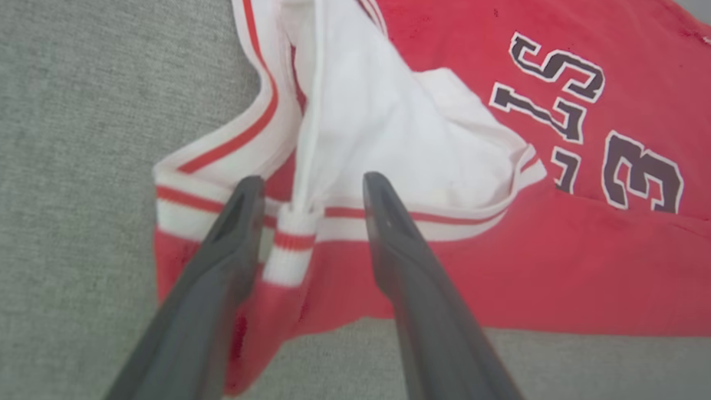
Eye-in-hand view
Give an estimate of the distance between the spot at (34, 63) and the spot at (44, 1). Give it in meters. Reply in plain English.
A string stretched from the spot at (34, 63) to the spot at (44, 1) would measure 0.024 meters.
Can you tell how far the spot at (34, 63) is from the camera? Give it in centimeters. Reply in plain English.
The camera sees the spot at (34, 63) at a depth of 11.4 centimeters.
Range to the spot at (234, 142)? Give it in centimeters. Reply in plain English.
The distance between the lens and the spot at (234, 142) is 13.3 centimeters.
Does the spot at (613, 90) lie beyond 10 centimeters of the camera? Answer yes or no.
Yes
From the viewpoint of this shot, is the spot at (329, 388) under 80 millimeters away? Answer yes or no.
No
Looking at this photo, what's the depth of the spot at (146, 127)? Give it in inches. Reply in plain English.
The range from the camera to the spot at (146, 127) is 5.0 inches.
